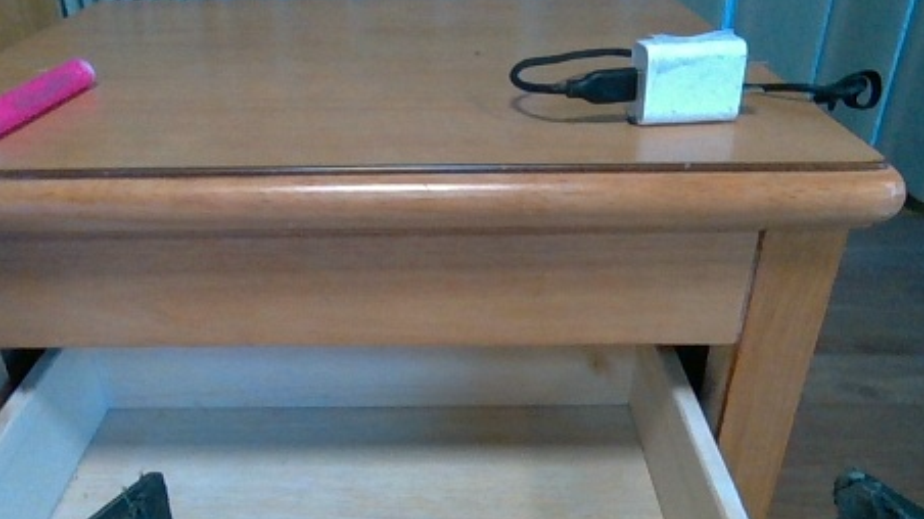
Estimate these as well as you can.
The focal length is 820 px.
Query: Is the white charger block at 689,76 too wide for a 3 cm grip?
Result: Yes
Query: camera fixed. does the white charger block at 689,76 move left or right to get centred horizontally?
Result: Left
